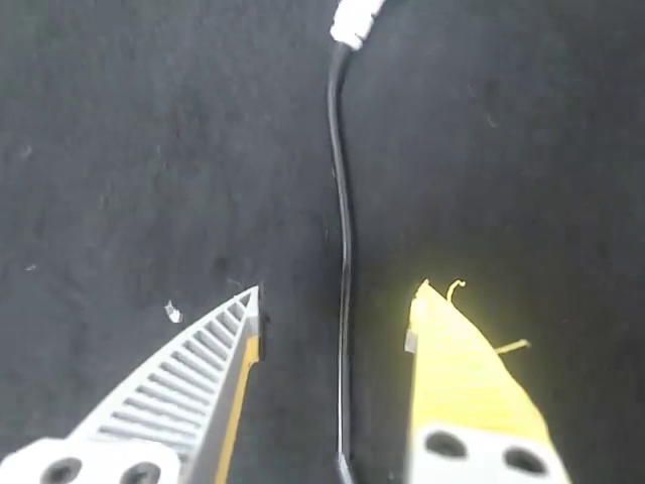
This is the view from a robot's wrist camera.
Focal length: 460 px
Does pixel column 456, row 397 appear closer to the camera than pixel column 232, row 148 in this picture? True or false?
True.
What's the depth of pixel column 396, row 411 in this frame in centimetres?
14.5 cm.
How far is it from pixel column 362, row 430 over to pixel column 400, row 389 in centimetres?
1.8 cm.
How far from the camera would you say pixel column 469, row 172 is in centimetres?
14.0 cm.
Length of the straight line joining pixel column 469, row 172 and pixel column 31, row 335 in centimetres?
14.9 cm.
Can you tell how far pixel column 400, row 389 is from the camera in centimetres?
14.5 cm.
